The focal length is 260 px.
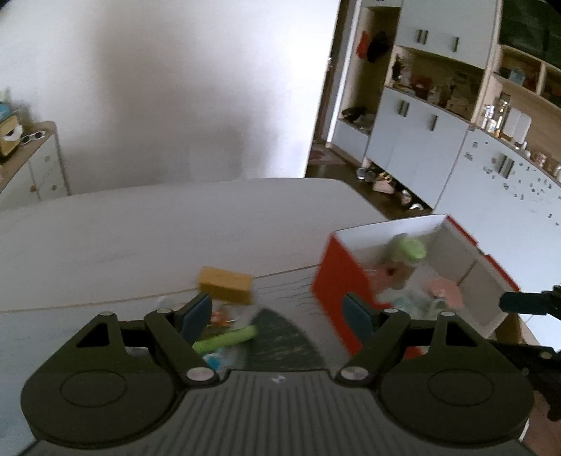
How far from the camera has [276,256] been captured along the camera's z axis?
445 mm

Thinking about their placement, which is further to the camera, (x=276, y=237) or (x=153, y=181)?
(x=153, y=181)

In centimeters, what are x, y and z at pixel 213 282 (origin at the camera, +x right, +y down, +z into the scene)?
(-7.5, 6.3, 34.5)

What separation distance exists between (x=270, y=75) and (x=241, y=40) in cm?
22.5

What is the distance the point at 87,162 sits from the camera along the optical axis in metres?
0.99

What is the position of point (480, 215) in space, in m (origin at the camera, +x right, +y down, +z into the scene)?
(1.588, -0.153, 1.531)

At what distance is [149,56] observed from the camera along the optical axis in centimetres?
81.2

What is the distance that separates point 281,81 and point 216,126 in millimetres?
373

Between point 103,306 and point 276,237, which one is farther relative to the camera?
point 276,237

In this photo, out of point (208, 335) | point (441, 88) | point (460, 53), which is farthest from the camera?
point (441, 88)

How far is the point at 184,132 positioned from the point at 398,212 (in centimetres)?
197.8

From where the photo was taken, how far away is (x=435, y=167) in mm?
1871

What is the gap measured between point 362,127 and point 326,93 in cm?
61.2

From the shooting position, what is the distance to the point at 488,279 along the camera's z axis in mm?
332

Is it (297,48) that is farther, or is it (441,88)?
(441,88)

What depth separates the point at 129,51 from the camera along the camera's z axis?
0.76 meters

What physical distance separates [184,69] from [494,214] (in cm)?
211.3

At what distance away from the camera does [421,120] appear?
1877 mm

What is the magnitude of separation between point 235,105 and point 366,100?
228.5 cm

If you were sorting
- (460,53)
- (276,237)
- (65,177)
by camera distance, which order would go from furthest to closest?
(460,53) > (65,177) > (276,237)

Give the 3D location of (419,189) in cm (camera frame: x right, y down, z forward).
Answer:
(135.3, -41.7, 209.5)

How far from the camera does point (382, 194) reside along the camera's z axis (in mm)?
2501

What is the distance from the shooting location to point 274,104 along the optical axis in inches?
46.22
